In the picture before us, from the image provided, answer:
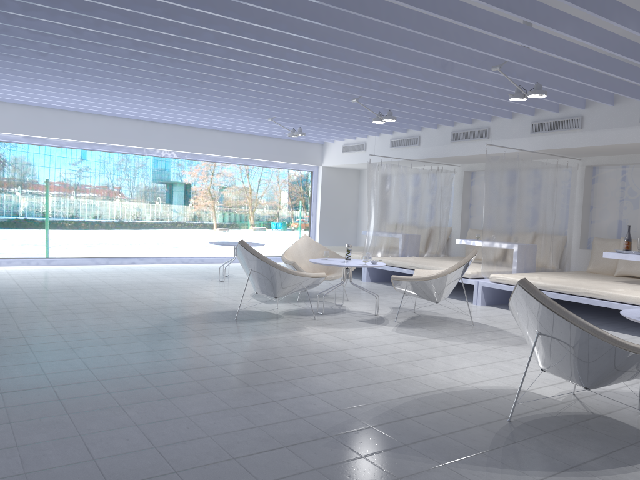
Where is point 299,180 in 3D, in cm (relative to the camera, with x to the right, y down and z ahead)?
(-50, -142, 1322)

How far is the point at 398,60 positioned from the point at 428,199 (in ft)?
14.7

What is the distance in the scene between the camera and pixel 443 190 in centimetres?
957

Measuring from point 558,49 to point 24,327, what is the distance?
196 inches

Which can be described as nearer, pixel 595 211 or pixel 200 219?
pixel 595 211

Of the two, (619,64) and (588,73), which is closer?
(619,64)

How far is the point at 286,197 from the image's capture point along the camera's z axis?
1306 cm

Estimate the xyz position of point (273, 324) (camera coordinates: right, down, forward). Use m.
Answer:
(-0.43, 0.78, 5.09)

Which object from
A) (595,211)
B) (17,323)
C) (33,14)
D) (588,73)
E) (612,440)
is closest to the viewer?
(612,440)

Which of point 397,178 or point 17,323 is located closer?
point 17,323

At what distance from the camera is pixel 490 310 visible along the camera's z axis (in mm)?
6442

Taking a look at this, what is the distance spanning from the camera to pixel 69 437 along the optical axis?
97.0 inches

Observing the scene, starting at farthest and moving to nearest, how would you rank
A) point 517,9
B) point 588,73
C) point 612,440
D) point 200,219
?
point 200,219, point 588,73, point 517,9, point 612,440

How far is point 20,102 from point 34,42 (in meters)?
3.51

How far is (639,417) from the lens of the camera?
3.06 m

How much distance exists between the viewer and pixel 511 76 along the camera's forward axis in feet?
17.7

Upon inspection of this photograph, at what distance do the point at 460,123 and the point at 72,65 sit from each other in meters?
5.36

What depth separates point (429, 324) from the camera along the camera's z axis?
5.47m

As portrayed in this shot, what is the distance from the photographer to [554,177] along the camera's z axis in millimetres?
7563

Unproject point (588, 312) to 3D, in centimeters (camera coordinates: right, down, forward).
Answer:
(324, 87, 669)

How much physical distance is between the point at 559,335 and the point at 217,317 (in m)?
3.34

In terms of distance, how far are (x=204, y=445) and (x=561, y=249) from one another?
6645 mm

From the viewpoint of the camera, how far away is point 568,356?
2827 millimetres
